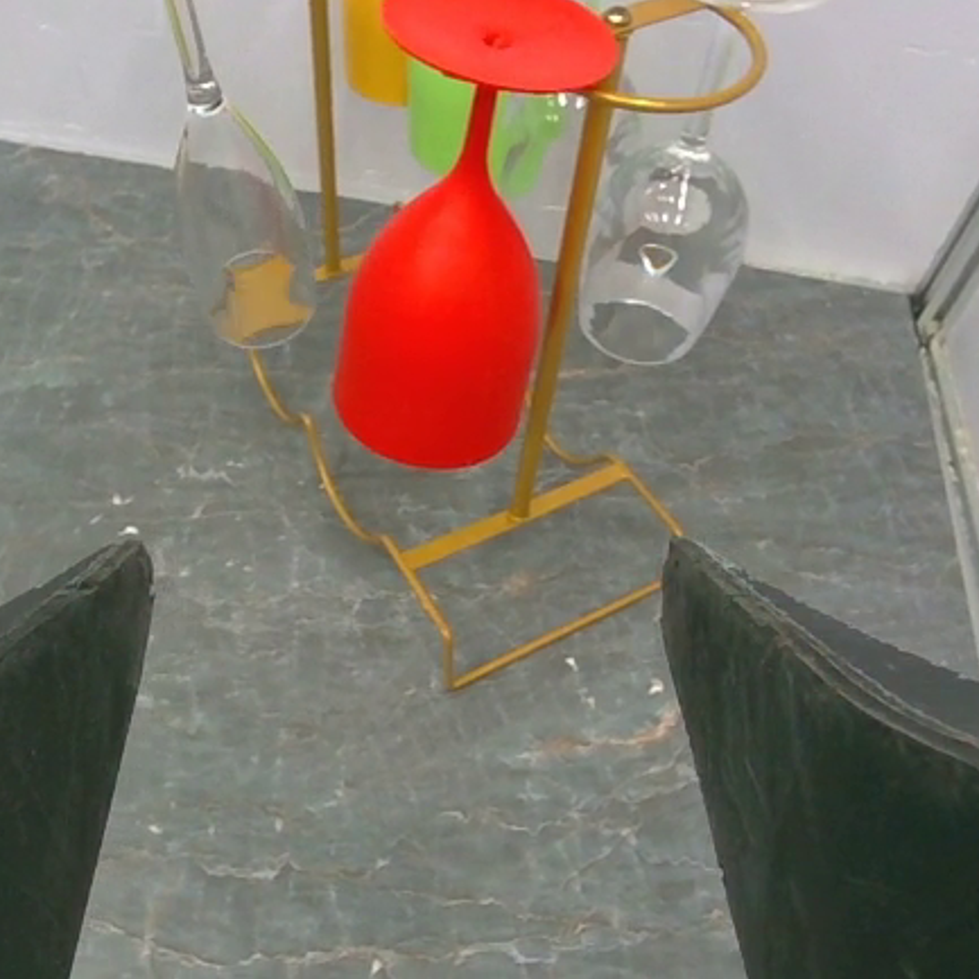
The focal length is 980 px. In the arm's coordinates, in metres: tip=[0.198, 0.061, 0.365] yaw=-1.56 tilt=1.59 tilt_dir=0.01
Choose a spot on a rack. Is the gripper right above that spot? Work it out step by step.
Rack: pixel (598, 478)
Going straight down, the gripper lands: below the image
Gap right in the image ~ 0.122 m
Gap up in the image ~ 0.269 m
Image right, in the arm's axes = (cos(yaw), sin(yaw)) = (cos(-1.56), sin(-1.56)) = (0.011, -1.000)
Image up, in the arm's axes = (-sin(yaw), cos(yaw)) = (1.000, 0.011)
Move = gap right * image right + gap up * image up = 0.122 * (0.011, -1.000) + 0.269 * (1.000, 0.011) = (0.270, -0.119) m
Target = tip + move = (0.198, 0.061) + (0.270, -0.119) = (0.468, -0.058) m
Length of the move = sqrt(0.270**2 + (-0.119)**2) = 0.295 m
Lined up (within 0.02 m)? 0.295 >= 0.02, so no
